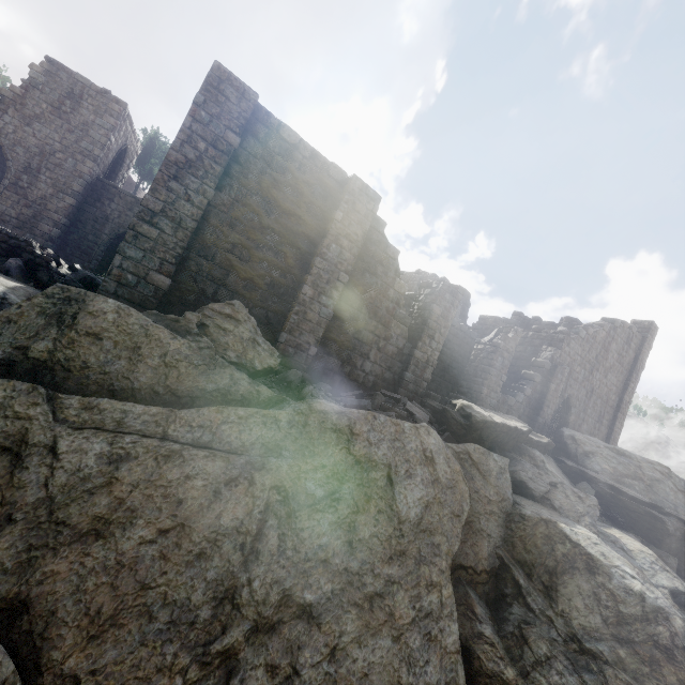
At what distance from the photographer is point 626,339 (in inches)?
917

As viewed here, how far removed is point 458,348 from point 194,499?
19669 mm

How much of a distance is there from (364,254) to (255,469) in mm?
8283

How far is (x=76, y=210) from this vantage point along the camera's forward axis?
68.3 feet

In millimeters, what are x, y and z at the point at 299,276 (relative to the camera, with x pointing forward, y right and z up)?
(10984, -1390, 2111)

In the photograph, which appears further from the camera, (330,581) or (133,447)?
(330,581)

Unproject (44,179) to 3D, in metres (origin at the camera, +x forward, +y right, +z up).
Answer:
(19.55, -17.01, 9.32)

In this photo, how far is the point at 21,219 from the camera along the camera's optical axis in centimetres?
1931

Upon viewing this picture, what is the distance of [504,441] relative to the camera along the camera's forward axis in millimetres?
12344

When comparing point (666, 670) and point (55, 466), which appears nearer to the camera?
point (55, 466)

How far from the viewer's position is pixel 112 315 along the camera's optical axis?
6.83 m

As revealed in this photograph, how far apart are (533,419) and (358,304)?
13031 mm

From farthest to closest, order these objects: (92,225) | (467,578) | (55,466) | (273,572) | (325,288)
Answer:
(92,225) → (325,288) → (467,578) → (273,572) → (55,466)

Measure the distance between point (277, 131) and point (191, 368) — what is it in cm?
752

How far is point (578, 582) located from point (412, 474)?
4.48 m

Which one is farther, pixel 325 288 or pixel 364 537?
pixel 325 288

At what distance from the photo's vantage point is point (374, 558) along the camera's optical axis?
21.5ft

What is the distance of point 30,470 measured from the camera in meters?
4.98

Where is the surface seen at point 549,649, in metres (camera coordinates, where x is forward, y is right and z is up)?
(6.98, 4.22, -6.25)

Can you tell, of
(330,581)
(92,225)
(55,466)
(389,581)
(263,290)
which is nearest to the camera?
(55,466)

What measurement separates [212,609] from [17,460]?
3.63m

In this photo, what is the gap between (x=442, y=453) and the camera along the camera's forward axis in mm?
8258

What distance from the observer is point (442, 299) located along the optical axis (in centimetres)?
1389
